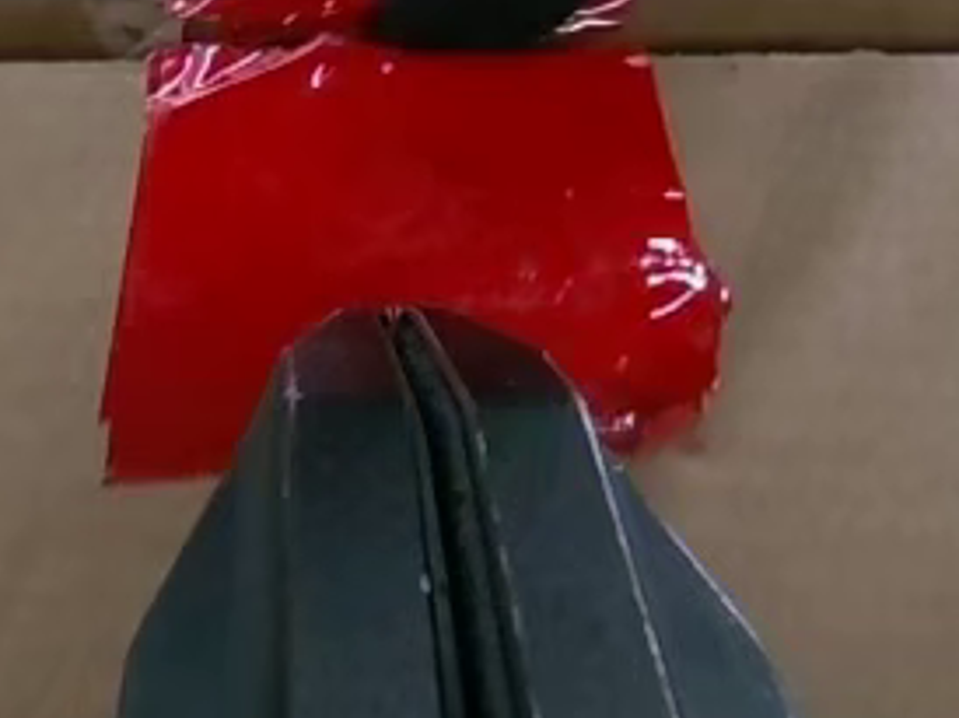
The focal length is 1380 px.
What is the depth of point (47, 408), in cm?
10.5
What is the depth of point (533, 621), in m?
0.061
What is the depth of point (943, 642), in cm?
9.4
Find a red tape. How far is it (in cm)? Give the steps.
Pixel: (400, 215)
Endpoints: (126, 239), (688, 202)
Apparent span = √((688 - 126)² + (239 - 202)²) = 563 px
Physical span ≈ 4.7 cm
Distance = focal length × physical span / apparent span = 1380 × 4.7 / 563 = 11.5 cm
